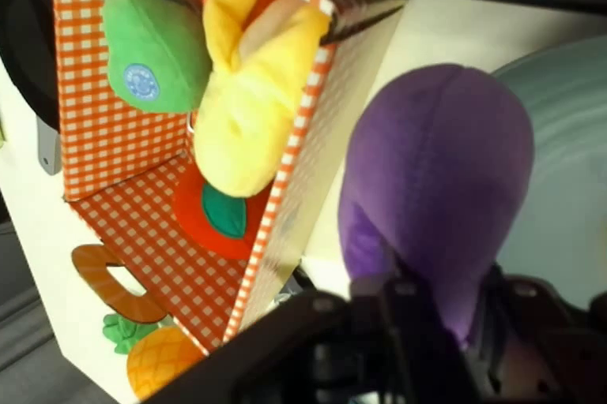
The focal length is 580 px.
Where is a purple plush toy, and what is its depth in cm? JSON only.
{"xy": [440, 151], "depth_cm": 14.1}
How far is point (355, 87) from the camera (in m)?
0.283
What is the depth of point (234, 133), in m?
0.284
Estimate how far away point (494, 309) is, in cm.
12.7
